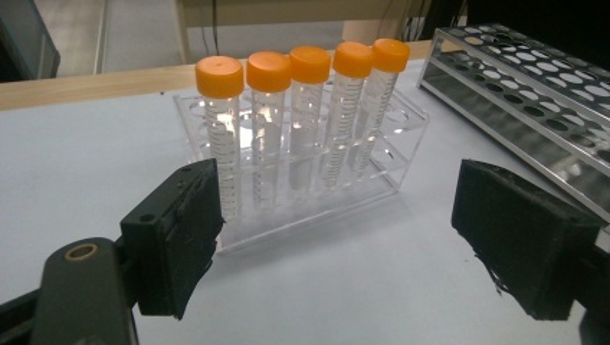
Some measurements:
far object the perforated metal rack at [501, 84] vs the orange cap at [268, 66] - The perforated metal rack
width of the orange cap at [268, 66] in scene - 20 mm
